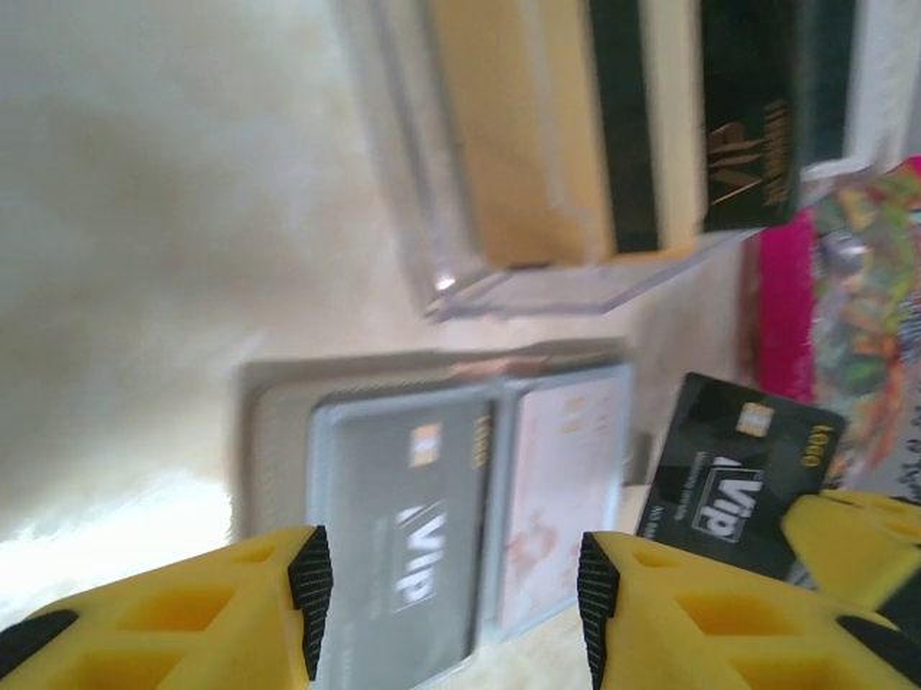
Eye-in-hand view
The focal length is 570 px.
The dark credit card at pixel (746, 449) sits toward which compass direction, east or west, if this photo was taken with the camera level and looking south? West.
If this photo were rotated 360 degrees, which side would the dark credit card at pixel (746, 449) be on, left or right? Right.
